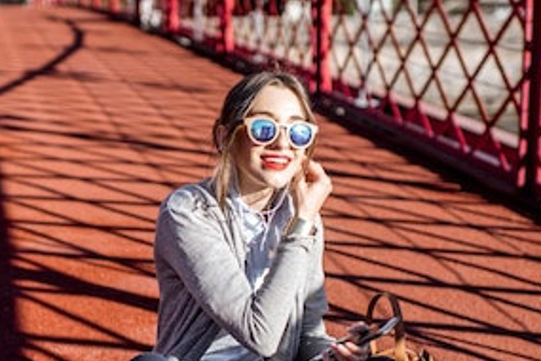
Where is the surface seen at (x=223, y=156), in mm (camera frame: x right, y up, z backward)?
(-90, 45, -2408)

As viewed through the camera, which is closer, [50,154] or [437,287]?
[437,287]

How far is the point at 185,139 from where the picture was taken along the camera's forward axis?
664 centimetres

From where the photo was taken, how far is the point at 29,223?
15.6ft

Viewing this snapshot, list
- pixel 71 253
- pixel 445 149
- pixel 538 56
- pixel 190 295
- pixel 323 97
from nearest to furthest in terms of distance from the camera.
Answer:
pixel 190 295, pixel 71 253, pixel 538 56, pixel 445 149, pixel 323 97

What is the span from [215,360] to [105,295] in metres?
1.42

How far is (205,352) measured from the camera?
2.47 metres

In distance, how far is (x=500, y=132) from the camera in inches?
251

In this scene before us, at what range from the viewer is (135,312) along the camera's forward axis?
3.69 metres

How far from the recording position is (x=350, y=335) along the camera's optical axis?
2.41m

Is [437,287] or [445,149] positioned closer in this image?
[437,287]

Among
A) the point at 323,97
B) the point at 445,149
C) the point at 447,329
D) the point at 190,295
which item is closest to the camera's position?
the point at 190,295

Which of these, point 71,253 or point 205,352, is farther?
point 71,253

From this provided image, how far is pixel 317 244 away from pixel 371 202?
279 cm

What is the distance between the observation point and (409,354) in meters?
2.50

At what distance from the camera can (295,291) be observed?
7.64ft

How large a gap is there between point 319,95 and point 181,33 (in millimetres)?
5405

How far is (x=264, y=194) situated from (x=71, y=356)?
1071 mm

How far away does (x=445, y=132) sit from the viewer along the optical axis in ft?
20.9

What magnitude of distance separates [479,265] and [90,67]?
21.9 feet

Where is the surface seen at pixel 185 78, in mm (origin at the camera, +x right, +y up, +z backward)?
(-641, 761, -9506)

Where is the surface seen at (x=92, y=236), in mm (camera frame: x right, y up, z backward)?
(-647, -202, -4555)

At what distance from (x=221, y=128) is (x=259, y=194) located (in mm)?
151
